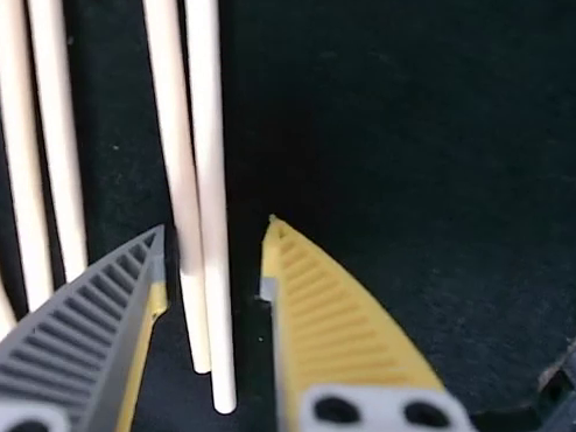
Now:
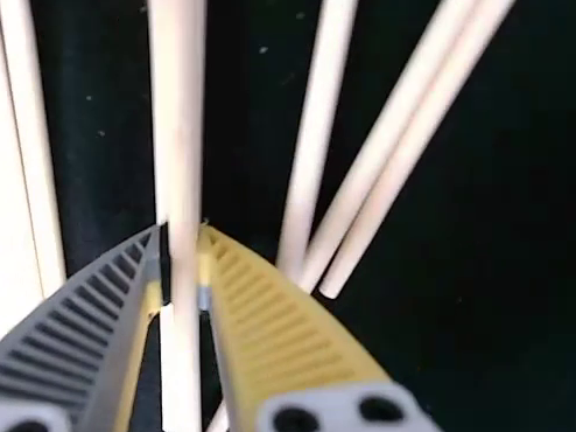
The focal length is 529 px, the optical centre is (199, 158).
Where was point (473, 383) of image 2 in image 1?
hidden
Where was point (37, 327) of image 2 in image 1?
on the gripper
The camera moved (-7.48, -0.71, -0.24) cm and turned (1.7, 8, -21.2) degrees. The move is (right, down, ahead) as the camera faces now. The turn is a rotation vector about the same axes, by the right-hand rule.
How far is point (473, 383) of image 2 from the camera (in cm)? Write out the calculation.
Match in image 1: hidden, so can't triangulate
Depth by eye ≈ 13.2 cm
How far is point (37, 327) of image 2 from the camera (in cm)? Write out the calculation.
Match in image 1: it moves with the camera, so can't triangulate
Depth by eye ≈ 9.2 cm
